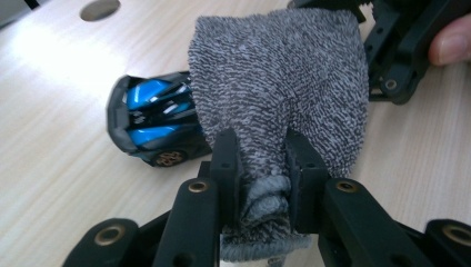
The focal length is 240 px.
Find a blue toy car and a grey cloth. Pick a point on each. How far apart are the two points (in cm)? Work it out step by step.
Blue toy car: at (152, 119), depth ≈ 16.4 cm
Grey cloth: at (278, 83), depth ≈ 10.5 cm
Gap across the image ≈ 7.6 cm
Depth gap = 16.4 - 10.5 = 5.9 cm
Straight-line distance = √(gap across the image² + depth gap²) = √(7.6² + 5.9²) = 9.6 cm
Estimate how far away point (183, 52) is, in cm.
23.6
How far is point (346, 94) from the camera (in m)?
0.111
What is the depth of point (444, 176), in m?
0.153
